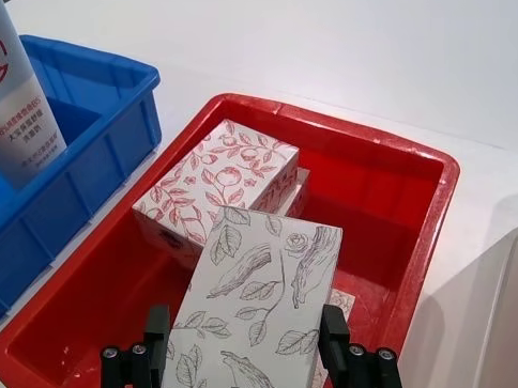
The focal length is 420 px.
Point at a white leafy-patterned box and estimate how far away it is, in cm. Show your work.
Position in the image: (243, 339)
Endpoints: (183, 303), (317, 331)
Size in the image = √((317 - 183)² + (331 - 303)²) = 137 px
Actual size ≈ 5.5 cm
Depth = focal length · actual size / size in the image = 420 · 5.5 / 137 = 16.9 cm
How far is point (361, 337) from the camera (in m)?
0.290
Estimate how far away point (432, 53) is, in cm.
49.4
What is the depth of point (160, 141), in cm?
40.8
